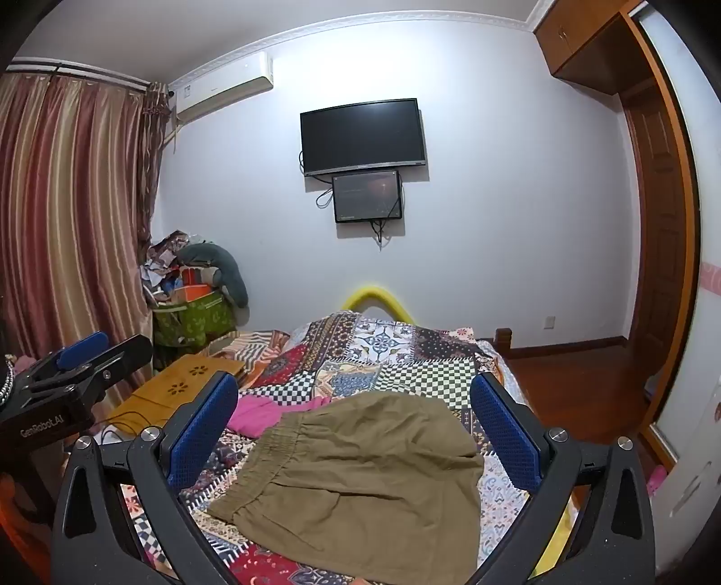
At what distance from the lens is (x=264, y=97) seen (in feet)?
4.994

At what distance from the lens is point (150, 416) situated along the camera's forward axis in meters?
0.630

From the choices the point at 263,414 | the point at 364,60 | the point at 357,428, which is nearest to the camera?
the point at 357,428

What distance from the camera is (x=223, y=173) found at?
172.1 cm

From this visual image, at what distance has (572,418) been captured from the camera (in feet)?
3.376

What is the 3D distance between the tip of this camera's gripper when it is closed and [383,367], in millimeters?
689

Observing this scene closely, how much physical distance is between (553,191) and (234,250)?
2.218 m

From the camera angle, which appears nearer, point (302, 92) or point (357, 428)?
point (357, 428)

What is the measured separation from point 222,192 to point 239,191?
0.153 meters

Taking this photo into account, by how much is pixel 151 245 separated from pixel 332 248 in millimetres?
1448

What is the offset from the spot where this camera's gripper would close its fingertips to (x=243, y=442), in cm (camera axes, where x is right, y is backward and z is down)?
(-24.0, -39.3, 28.0)

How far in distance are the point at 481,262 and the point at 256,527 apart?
1.700 meters

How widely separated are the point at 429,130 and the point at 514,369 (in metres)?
1.624

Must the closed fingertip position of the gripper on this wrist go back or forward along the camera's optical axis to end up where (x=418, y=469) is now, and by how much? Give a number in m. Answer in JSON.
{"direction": "forward", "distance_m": 0.260}

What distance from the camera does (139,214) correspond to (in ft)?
5.355

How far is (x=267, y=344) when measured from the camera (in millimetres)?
1223

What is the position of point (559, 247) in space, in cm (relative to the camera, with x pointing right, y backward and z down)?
(136.3, -144.2, -33.9)

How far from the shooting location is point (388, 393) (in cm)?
58.9

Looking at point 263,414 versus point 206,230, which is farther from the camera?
point 206,230

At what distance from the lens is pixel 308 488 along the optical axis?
333 mm

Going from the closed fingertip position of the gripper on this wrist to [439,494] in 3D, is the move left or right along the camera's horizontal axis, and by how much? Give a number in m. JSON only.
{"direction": "right", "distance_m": 0.133}

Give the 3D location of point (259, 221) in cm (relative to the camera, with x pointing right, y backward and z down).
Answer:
(-62.5, -176.7, -52.2)

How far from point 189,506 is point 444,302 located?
1664mm

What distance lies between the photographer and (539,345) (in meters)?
1.655

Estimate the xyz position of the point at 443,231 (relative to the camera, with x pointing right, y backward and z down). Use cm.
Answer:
(54.7, -157.8, -40.3)

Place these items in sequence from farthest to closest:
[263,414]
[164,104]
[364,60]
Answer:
[164,104] > [364,60] > [263,414]

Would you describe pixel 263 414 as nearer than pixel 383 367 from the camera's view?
Yes
